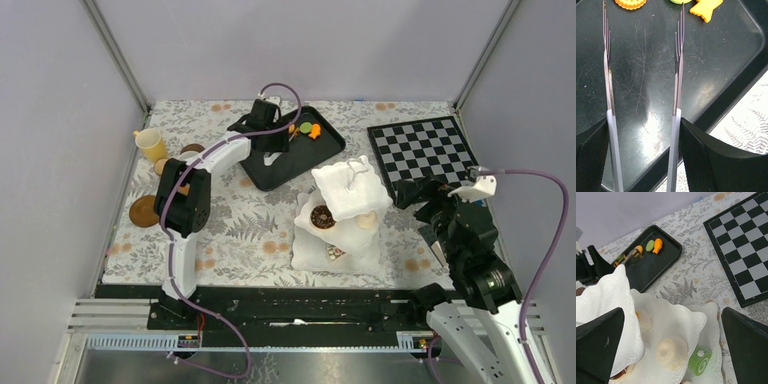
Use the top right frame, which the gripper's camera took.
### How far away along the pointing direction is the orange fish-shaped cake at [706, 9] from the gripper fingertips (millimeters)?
Roughly 144 millimeters.

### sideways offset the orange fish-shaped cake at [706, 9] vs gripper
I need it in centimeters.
Something like 7.7 centimeters right.

